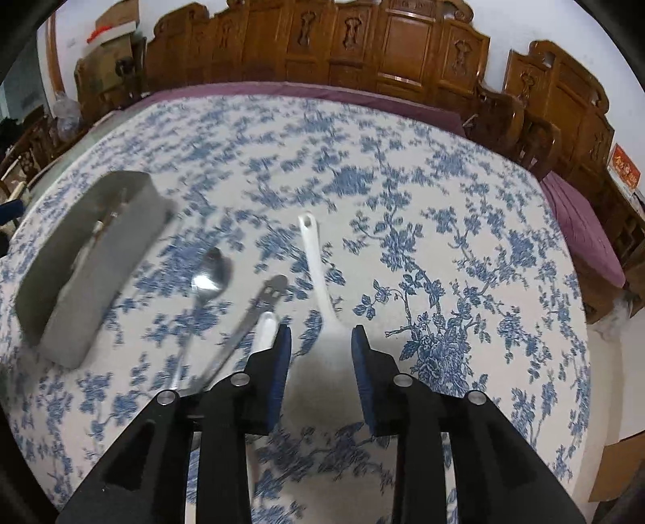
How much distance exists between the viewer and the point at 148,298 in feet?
0.587

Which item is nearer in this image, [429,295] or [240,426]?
[240,426]

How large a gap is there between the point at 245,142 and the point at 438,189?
11.16 inches

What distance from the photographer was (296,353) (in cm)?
16.5

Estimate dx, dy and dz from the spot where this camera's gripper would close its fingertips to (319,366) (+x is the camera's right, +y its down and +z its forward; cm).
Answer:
(-0.2, 2.8, 3.1)

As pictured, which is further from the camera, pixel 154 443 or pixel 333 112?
pixel 333 112

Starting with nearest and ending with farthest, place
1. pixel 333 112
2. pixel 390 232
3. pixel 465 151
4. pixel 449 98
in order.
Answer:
pixel 390 232 < pixel 465 151 < pixel 333 112 < pixel 449 98

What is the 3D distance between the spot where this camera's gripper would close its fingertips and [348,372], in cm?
4.6

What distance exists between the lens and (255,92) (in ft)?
2.688

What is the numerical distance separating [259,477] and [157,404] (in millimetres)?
103

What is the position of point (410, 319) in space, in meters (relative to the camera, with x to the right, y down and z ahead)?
(0.070, 0.037, 0.182)

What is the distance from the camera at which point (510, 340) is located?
6.71 inches

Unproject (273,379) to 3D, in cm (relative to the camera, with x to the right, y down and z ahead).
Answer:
(-1.7, 3.9, 8.4)

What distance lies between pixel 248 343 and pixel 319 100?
20.14 inches

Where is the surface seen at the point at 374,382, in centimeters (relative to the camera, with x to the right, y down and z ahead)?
(1.8, 3.8, 7.8)

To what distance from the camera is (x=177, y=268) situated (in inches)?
7.79

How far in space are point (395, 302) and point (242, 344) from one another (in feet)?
0.396

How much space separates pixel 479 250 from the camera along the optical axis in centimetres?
22.7

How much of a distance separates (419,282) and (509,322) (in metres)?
0.102

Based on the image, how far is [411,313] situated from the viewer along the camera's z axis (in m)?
0.185

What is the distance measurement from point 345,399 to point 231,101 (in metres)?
0.615

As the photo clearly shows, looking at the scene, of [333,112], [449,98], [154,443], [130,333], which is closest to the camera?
[154,443]

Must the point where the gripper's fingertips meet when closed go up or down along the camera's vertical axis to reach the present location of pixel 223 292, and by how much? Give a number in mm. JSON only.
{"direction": "up", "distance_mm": 21}

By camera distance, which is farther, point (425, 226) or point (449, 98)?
point (449, 98)

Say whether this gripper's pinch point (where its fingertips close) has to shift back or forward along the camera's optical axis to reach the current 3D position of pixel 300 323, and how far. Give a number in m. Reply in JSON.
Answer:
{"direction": "forward", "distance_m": 0.048}

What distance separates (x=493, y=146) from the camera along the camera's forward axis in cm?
46.6

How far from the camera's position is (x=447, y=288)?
0.651 feet
